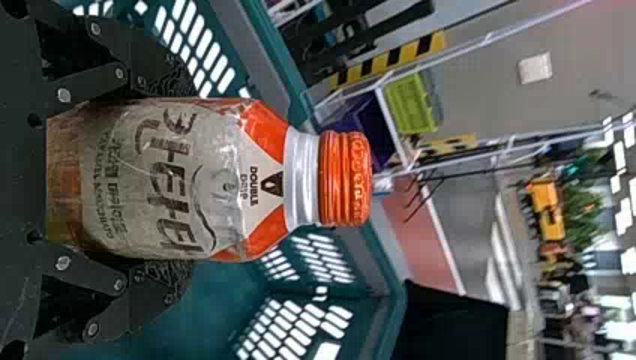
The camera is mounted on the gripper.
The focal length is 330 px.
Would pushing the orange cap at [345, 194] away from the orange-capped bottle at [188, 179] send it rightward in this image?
yes
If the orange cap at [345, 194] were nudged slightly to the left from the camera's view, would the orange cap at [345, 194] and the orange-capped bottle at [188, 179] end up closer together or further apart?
closer together
